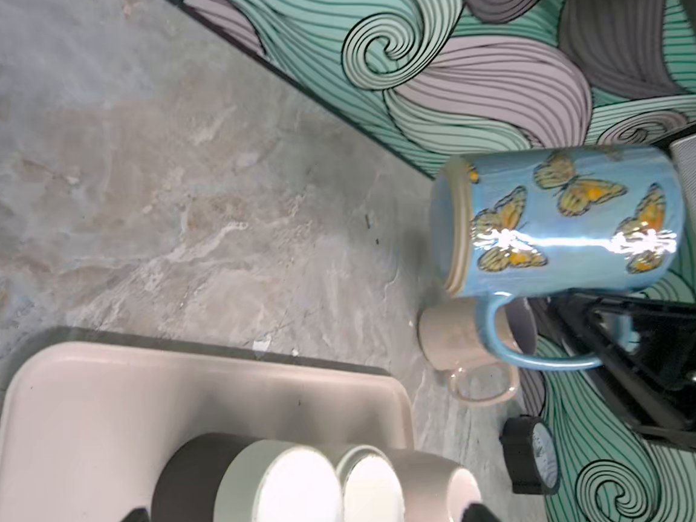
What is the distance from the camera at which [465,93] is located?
24.68 inches

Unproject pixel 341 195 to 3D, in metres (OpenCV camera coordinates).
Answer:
(-0.012, -0.074, 0.517)

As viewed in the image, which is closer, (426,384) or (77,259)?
(77,259)

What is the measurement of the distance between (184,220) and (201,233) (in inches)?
0.69

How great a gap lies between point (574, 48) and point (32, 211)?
63.7 centimetres

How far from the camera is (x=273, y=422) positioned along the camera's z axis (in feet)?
1.104

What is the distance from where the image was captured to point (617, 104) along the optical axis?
26.60 inches

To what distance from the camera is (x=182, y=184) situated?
34.8 centimetres

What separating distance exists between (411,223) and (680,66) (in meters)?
0.400

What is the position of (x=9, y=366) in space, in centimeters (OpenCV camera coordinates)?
(-20.0, 5.8, 21.8)

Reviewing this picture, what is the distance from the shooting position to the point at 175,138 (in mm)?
358

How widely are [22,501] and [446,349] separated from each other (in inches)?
17.28

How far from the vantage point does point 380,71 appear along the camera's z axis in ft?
1.870

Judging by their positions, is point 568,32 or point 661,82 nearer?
point 568,32

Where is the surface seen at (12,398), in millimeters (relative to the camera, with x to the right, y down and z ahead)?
(-191, 73, 208)

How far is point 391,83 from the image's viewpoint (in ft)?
1.942

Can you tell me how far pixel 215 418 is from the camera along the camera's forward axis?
0.299 metres

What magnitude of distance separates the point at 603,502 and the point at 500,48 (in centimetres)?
67.9

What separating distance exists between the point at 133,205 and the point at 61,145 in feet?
0.200

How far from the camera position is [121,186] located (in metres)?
0.306

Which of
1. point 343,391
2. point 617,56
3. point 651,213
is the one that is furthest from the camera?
point 617,56

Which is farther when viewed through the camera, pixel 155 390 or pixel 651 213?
pixel 155 390

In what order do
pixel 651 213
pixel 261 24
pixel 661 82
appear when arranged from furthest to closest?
pixel 661 82 → pixel 261 24 → pixel 651 213
